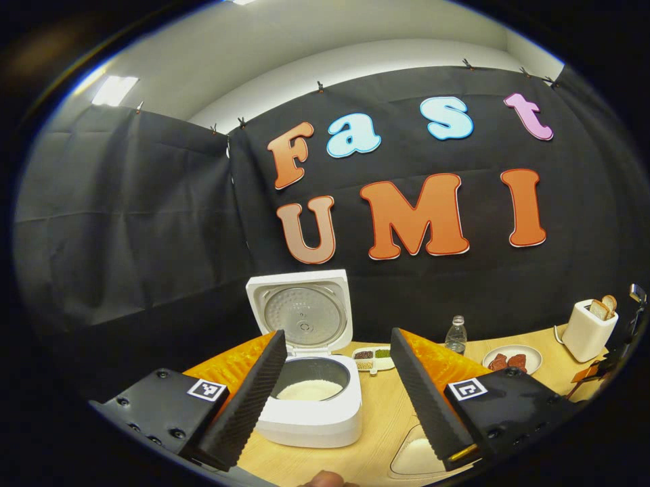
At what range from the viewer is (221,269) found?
0.923m

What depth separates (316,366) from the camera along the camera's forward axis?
48.1 cm

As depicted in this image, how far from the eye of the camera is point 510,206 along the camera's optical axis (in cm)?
49.0

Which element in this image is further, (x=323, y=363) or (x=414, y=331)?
(x=414, y=331)

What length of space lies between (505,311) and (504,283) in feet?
0.404

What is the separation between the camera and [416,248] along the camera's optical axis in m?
0.689

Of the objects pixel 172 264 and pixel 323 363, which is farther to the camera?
pixel 172 264

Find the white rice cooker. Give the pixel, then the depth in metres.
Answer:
(314, 406), 0.278 metres

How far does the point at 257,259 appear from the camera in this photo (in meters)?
1.142

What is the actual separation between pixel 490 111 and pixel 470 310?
2.722 ft

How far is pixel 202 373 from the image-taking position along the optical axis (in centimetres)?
7.7

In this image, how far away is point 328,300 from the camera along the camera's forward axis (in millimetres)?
473

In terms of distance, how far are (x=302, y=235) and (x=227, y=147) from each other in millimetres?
917

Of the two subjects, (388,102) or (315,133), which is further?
(315,133)

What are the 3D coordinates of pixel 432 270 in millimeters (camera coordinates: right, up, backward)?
(366, -103, -666)

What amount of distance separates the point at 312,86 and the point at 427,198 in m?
0.982

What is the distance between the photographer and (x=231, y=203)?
1.119 meters

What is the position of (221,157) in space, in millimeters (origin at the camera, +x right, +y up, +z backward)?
(-654, 616, -1156)
